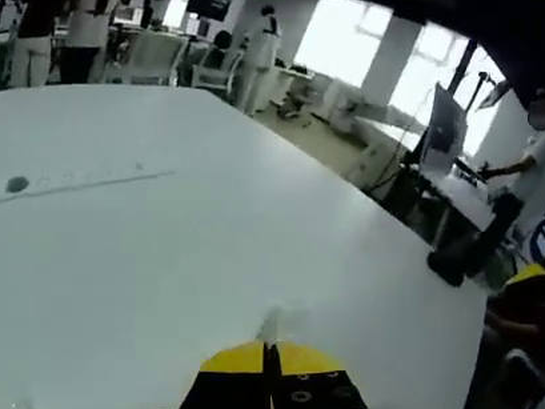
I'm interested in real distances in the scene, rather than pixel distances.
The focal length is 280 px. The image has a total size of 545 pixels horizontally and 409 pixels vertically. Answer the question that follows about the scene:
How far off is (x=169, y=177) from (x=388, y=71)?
4786 millimetres

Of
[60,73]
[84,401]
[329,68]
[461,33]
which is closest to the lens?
[84,401]

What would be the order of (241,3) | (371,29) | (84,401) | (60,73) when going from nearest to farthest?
(84,401)
(60,73)
(371,29)
(241,3)

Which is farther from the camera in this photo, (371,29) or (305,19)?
(305,19)

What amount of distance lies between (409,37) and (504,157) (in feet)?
8.108

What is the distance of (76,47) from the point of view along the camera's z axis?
1.756 m

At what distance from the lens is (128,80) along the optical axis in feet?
6.653

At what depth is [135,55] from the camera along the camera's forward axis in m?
1.918

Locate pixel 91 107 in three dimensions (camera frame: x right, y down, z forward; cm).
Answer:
(-46.2, -25.2, 58.3)

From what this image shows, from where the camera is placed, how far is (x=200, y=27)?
301.6cm

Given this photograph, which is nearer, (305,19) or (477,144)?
(477,144)

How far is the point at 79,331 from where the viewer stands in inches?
7.42

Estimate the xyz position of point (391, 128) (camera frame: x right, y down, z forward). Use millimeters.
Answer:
(1104, -711, 2402)

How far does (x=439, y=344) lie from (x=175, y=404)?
357mm

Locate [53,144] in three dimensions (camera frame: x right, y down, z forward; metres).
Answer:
(-0.402, -0.113, 0.397)

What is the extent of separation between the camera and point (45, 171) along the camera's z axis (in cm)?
33.5

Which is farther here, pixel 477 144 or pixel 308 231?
pixel 477 144

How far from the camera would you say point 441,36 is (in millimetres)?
3381

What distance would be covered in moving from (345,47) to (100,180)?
5.234 m

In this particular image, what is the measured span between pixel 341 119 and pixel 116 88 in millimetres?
4197

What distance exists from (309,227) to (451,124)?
0.628 m

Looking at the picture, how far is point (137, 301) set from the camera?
243 millimetres

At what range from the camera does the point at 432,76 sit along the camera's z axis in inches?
144.61
